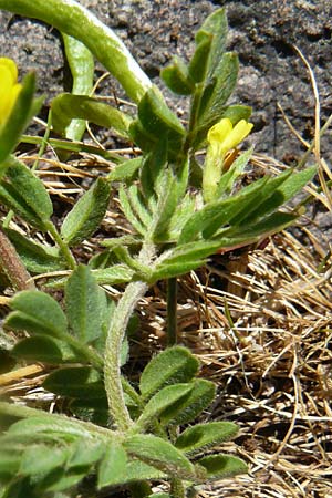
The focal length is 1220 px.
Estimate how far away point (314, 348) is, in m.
0.18
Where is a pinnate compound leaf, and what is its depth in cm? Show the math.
Pixel: (219, 213)
Edges: (178, 241), (267, 180)
Apparent size = √((267 − 178)² + (241 − 180)²) = 108 px
Physical size ≈ 1.2 cm
Depth = focal length × physical size ÷ apparent size = 1220 × 1.2 ÷ 108 = 13.6 cm
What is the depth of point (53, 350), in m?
0.14
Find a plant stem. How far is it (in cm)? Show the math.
Pixel: (117, 341)
Edges: (120, 429), (146, 244)
Apparent size = √((146 − 120)² + (429 − 244)²) = 187 px
Physical size ≈ 2.2 cm
Depth = focal length × physical size ÷ apparent size = 1220 × 2.2 ÷ 187 = 14.4 cm
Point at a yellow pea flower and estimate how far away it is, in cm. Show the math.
Pixel: (219, 151)
Edges: (204, 199), (241, 120)
Apparent size = √((241 − 204)² + (199 − 120)²) = 87 px
Physical size ≈ 1.1 cm
Depth = focal length × physical size ÷ apparent size = 1220 × 1.1 ÷ 87 = 15.4 cm
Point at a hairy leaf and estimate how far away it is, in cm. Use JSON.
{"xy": [84, 304], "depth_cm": 13.7}
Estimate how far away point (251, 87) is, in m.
0.20
